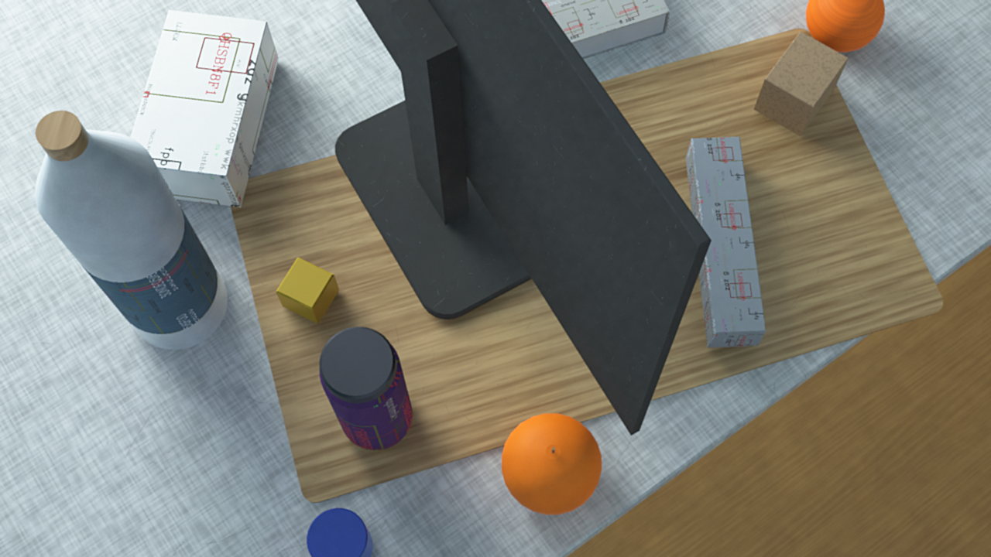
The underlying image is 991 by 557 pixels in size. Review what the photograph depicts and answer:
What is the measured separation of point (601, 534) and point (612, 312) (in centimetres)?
102.5

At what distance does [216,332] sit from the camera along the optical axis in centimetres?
105.6

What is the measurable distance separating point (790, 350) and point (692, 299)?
0.316 ft

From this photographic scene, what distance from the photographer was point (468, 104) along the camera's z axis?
2.940 feet

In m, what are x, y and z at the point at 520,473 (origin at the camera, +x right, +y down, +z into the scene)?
(0.020, 0.154, 0.937)

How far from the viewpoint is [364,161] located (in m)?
1.11

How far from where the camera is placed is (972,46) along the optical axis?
1166mm

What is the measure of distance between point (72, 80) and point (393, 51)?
34.2cm

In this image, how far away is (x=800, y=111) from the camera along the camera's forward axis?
43.01 inches

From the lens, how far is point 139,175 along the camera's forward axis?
2.752 ft

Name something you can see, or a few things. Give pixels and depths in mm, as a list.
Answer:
- jar (366,387): 877 mm
- box (728,244): 1040 mm

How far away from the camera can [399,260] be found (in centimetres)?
106.8

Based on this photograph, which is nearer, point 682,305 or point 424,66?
point 682,305

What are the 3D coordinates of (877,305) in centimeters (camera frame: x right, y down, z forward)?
(34.2, 2.5, 105.7)

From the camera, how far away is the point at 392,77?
115.8cm

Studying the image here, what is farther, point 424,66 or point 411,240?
point 411,240

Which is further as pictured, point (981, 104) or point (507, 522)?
point (981, 104)

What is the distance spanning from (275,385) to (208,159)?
0.688ft
